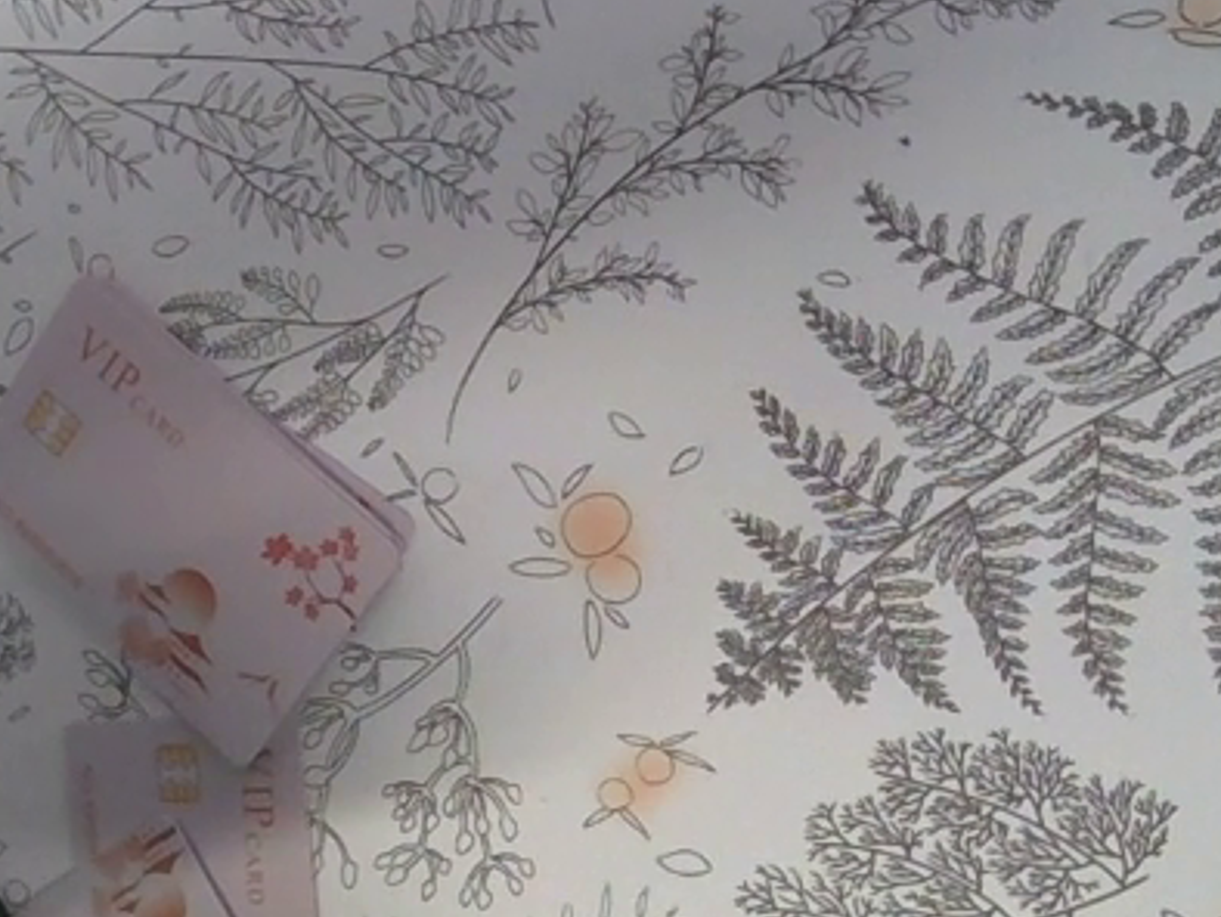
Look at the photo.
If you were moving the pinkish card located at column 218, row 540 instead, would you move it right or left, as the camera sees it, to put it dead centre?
Right.
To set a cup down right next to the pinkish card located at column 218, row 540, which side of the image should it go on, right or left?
Left.
